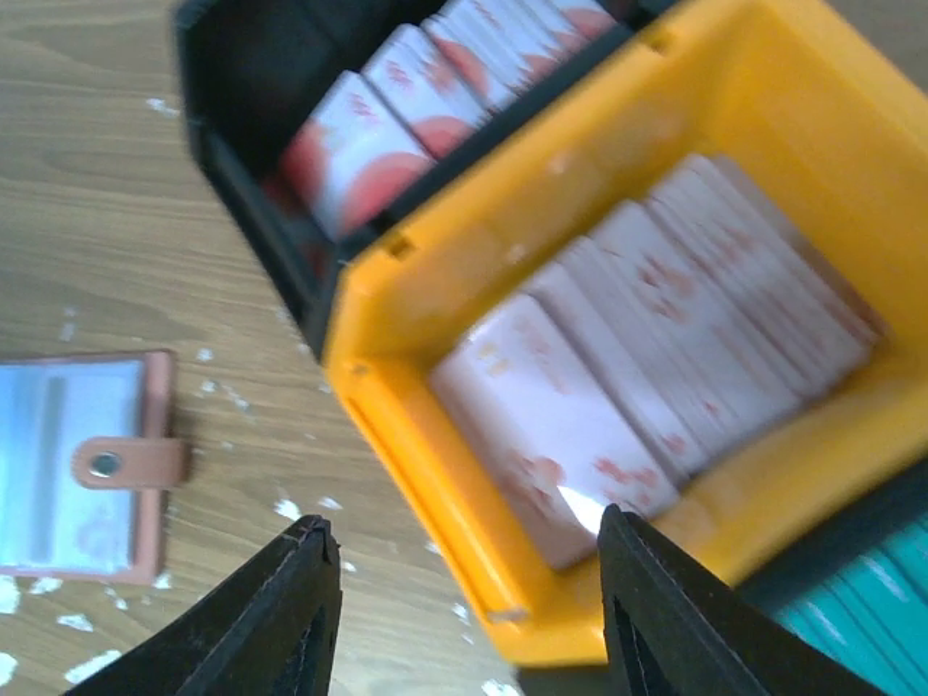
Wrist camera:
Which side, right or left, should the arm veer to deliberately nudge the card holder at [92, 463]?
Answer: left
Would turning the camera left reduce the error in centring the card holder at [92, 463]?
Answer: yes
